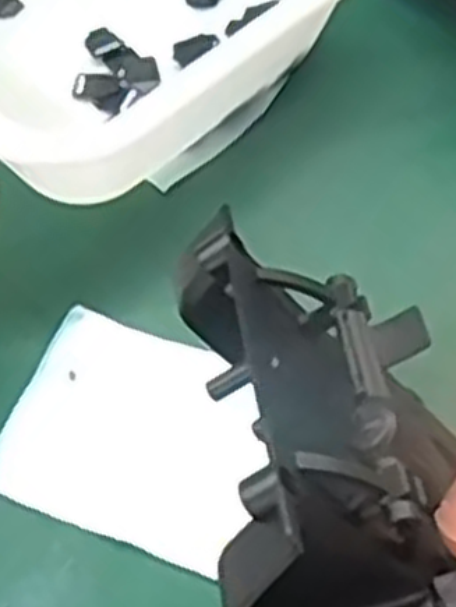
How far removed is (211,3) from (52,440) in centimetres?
20.6

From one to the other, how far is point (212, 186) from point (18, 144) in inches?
3.49

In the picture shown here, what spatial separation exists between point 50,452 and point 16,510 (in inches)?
0.85

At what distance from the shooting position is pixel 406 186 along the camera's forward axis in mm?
398

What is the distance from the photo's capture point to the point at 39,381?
348 millimetres

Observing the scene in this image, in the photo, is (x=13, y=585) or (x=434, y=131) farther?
(x=434, y=131)

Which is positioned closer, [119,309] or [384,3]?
[119,309]

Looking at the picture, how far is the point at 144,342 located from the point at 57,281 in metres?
0.040

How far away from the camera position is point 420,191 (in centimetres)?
39.8

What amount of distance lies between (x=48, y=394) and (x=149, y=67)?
0.148m

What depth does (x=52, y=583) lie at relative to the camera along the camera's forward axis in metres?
0.311

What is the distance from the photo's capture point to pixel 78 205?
0.387m

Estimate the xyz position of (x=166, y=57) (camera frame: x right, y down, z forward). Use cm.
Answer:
(-2.5, -9.8, 42.4)

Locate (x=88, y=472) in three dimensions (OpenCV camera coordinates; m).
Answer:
(-0.044, 0.053, 0.331)

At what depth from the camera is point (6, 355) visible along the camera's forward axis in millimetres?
352

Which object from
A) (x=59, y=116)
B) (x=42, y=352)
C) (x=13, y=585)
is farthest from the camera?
(x=59, y=116)

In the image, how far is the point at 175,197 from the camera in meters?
0.391

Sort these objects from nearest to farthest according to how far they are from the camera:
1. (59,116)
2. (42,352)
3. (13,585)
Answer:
(13,585) → (42,352) → (59,116)

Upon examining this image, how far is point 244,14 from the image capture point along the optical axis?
0.439 m

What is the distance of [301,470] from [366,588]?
0.033 m

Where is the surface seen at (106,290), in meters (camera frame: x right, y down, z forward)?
(-0.042, -0.004, 0.366)

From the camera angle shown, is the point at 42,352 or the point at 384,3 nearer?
the point at 42,352

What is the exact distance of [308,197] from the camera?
0.393 meters
